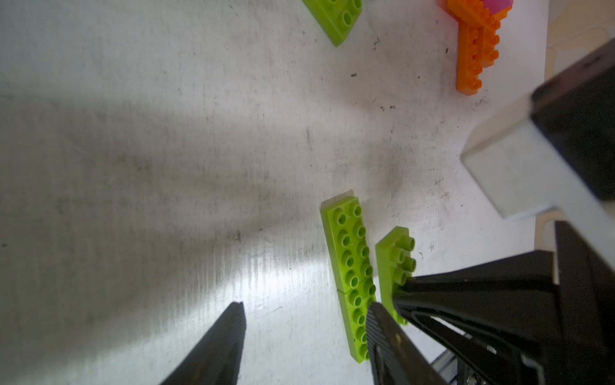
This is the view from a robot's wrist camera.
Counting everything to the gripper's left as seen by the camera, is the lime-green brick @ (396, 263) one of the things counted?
no
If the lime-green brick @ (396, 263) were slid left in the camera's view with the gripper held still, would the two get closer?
yes
